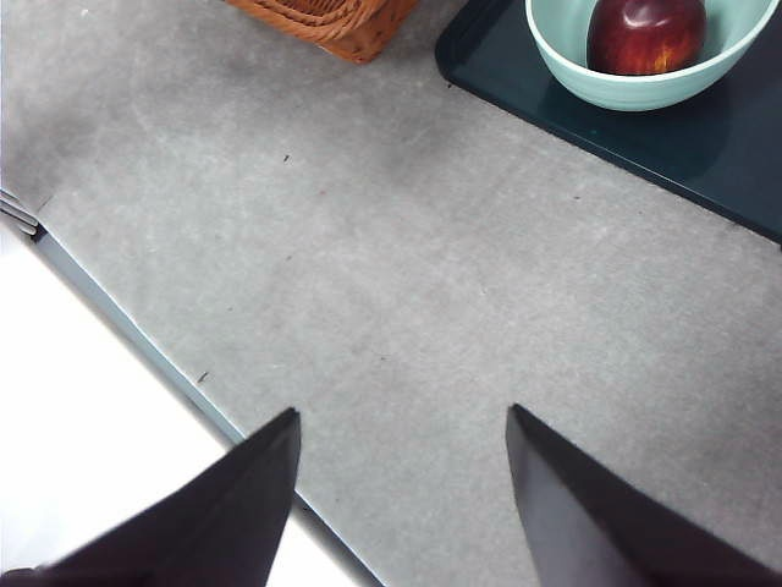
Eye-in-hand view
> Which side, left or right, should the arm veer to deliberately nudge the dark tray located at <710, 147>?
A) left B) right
B)
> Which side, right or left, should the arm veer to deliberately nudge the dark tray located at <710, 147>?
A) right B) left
A)
